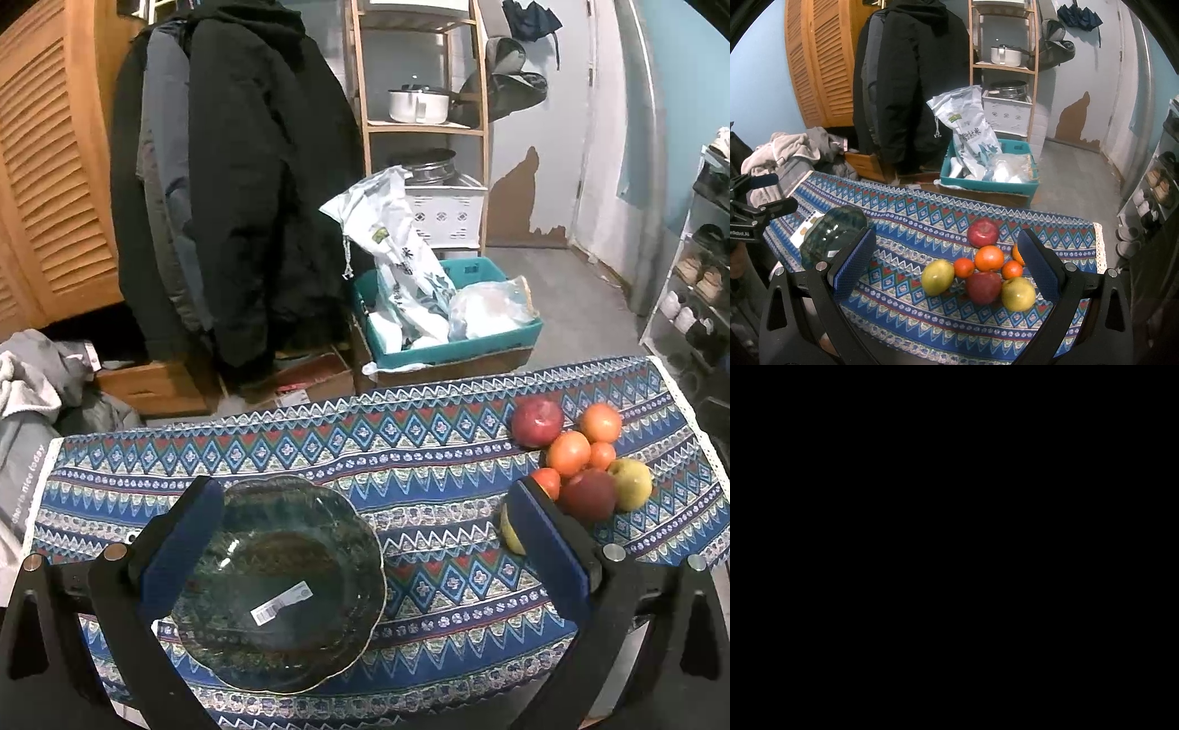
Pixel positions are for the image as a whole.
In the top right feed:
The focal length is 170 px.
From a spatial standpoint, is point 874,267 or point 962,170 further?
point 962,170

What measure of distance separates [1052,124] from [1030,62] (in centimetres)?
90.5

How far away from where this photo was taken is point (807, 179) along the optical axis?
0.584 meters

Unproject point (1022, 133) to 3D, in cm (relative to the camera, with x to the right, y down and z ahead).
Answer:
(34.1, -22.0, 71.4)

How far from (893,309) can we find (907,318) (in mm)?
33

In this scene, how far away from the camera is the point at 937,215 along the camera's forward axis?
45.1 cm

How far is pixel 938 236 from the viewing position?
41.3 centimetres

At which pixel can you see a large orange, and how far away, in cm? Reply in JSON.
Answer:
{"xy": [989, 257], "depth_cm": 31.6}

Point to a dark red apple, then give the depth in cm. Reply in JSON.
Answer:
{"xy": [983, 288], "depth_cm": 26.1}

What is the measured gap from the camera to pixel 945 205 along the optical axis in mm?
461

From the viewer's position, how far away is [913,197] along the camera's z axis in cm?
48.3

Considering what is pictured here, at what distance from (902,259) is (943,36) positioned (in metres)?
0.850

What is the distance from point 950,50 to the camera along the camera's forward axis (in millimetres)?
581

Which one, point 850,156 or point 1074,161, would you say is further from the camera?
point 1074,161

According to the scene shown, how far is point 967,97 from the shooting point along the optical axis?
0.594m

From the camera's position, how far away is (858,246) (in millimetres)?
85

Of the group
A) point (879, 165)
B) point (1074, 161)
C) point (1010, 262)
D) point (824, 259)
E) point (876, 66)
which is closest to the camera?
point (1010, 262)

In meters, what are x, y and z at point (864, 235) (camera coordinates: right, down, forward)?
(-0.051, 0.033, 0.096)

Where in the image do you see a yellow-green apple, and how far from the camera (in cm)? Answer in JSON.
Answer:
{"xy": [1018, 293], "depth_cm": 24.7}

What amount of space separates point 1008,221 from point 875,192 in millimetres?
409
